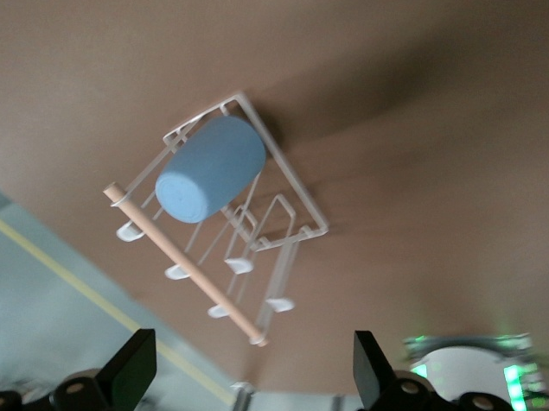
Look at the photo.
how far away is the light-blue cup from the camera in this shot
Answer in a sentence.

It's roughly 29.9 centimeters from the lens.

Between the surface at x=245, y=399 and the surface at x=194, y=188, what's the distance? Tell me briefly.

approx 95.2 centimeters

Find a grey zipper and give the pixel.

This photo doesn't show any grey zipper.

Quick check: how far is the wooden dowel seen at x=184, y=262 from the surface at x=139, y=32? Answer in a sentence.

They're about 24.6 centimeters apart.

